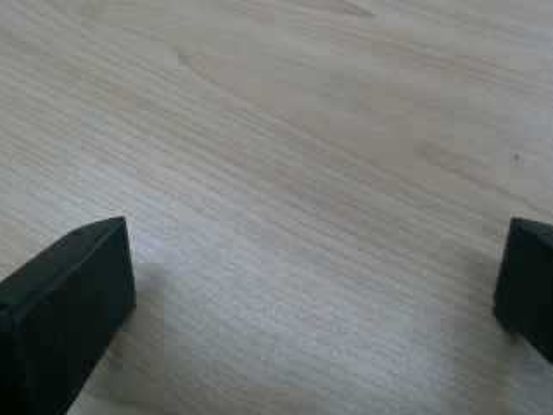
Q1. Can you measure the spot at (213,284) to the spot at (25,63), in centimetres? No need to be exact. Write numbers in words.
A1. eleven centimetres

Q2. How much distance separates the camera from the spot at (389,78), in centimetres? No need to be exact. Write numbers in words.
A2. thirteen centimetres

Q3. Tell me the distance between the camera and the spot at (25,63). I need it in centimetres. No need to be exact. Write numbers in words.
A3. fourteen centimetres

Q4. What's the depth of the spot at (453,76) in this frame, in centimetres? No need to be exact. Write numbers in words.
A4. thirteen centimetres

Q5. camera to the spot at (308,175) distance pls
I need it in centimetres. No need to be exact. Write numbers in words.
A5. eleven centimetres

Q6. Does the gap between the lens and the spot at (137,367) exceed 16 centimetres? Yes or no?
A6. no

Q7. Give me the depth of the spot at (90,363). I need it in centimetres. No need to be exact. Write numbers in words.
A7. seven centimetres

Q8. Depth to the spot at (213,284), please. I need it in centimetres. No need to be exact. Write numbers in words.
A8. ten centimetres

